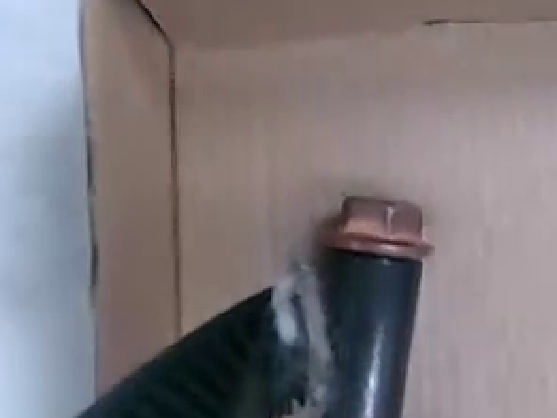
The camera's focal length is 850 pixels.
Input: What is the direct line distance between the sleeved bolt @ x=366, y=336 and point x=253, y=366? Reply in plain English.
Output: I'd say 1.7 in.
Input: Range to the sleeved bolt @ x=366, y=336? Reply in plain English.
Output: About 6.0 in.
Input: Checking: how far is point x=482, y=145 from the cardboard box @ x=130, y=185? Reply in plain English.
Output: ~2.7 in
Input: Give the range difference of point x=433, y=257 relative to point x=253, y=366. Reply in plain English.
Output: Roughly 2.0 in.
Input: How far from the camera would you say point x=420, y=219 is? Reply in plain English.
Output: It's roughly 6.2 in from the lens.
Input: Out of point x=482, y=145 and point x=119, y=401, which one is the farther away? Reply in plain English.
Output: The farther one is point x=482, y=145.
Input: How far from the camera would you say the cardboard box @ x=130, y=185 is? Reply in plain English.
Output: The depth is 5.7 in.
